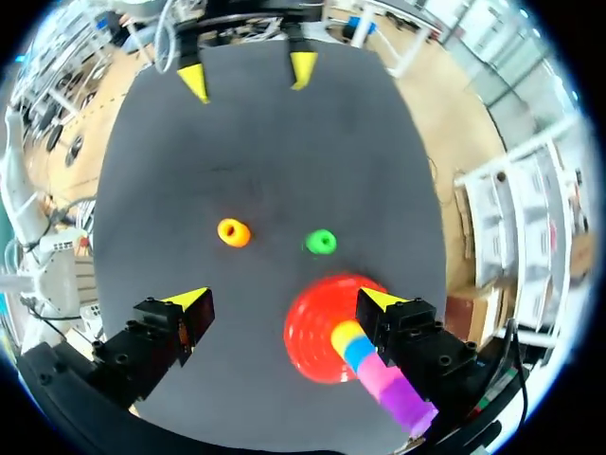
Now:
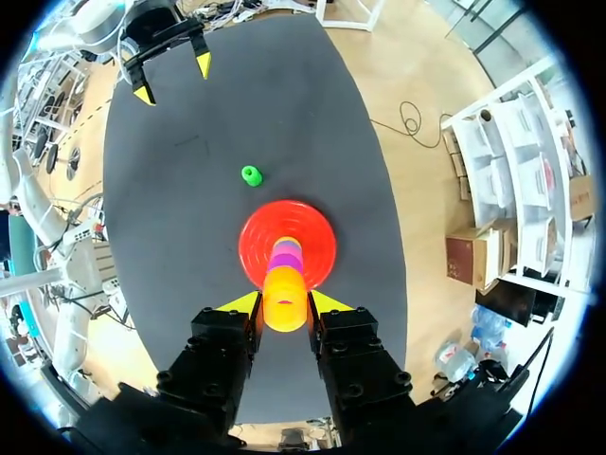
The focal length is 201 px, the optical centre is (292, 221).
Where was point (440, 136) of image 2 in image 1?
[452, 194]
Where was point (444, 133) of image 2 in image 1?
[456, 190]
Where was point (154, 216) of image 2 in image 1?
[163, 262]
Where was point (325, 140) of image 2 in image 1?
[397, 209]
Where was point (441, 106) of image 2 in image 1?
[456, 162]
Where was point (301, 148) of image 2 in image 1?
[373, 214]
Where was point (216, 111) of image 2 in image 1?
[271, 140]
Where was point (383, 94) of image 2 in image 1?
hidden
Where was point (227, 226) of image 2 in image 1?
[271, 299]
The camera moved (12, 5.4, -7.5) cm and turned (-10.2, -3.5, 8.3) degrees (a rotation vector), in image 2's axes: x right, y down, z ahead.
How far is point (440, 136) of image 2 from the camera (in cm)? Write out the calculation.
In image 1: (452, 194)
Lens distortion: too large to triangulate
Depth ≈ 103.3 cm
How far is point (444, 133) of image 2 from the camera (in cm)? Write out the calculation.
In image 1: (456, 190)
Lens distortion: too large to triangulate
Depth ≈ 102.6 cm
